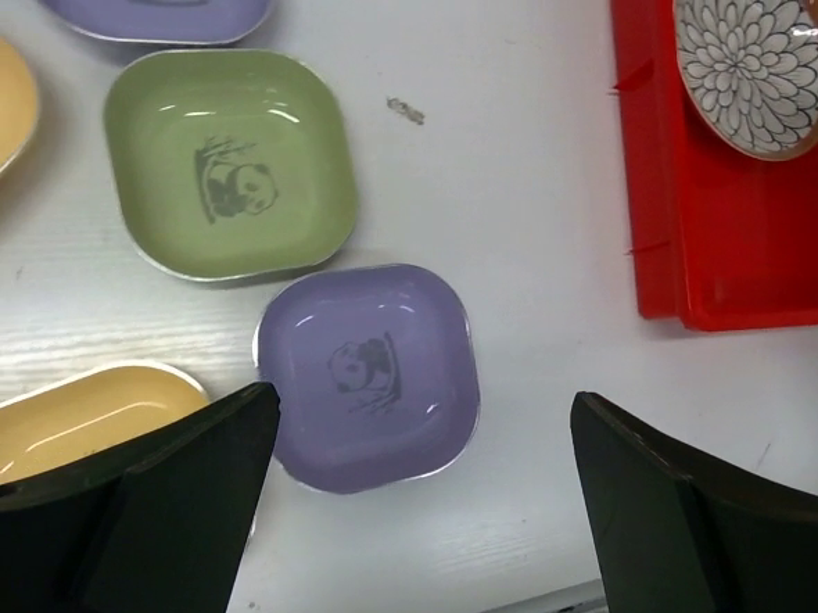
In this picture, the lilac dish at (369, 375) is positioned, with respect to the green dish at (228, 162), to the right.
The way the lilac dish at (369, 375) must go, vertically in the frame, to land at the green dish at (228, 162) is up.
